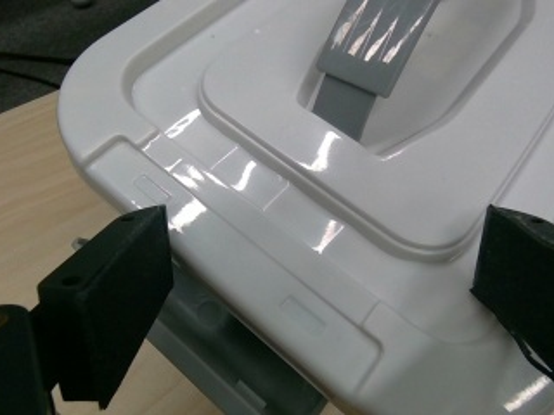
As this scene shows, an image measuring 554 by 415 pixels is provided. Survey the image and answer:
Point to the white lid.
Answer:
[407,173]

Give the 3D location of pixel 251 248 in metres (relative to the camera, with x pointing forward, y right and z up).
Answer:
(0.088, -0.006, -0.009)

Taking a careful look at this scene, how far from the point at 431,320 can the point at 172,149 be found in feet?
0.254

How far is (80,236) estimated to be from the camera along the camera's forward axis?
246 mm

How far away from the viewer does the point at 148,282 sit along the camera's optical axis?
0.259 ft

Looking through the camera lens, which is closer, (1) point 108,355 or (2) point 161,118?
(1) point 108,355

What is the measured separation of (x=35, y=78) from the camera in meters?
1.196

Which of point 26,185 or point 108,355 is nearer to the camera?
point 108,355

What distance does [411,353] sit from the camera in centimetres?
7.6

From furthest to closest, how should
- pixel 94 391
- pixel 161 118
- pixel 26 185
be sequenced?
1. pixel 26 185
2. pixel 161 118
3. pixel 94 391

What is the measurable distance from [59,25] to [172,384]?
1504 millimetres

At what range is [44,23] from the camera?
1.323m

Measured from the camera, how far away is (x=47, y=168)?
271 mm

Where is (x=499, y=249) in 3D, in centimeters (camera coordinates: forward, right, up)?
(7.9, 4.8, -0.9)

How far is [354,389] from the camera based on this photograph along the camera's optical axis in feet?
0.239

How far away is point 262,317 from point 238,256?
0.049 ft

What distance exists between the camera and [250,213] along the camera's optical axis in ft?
0.304

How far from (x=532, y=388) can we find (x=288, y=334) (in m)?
0.051
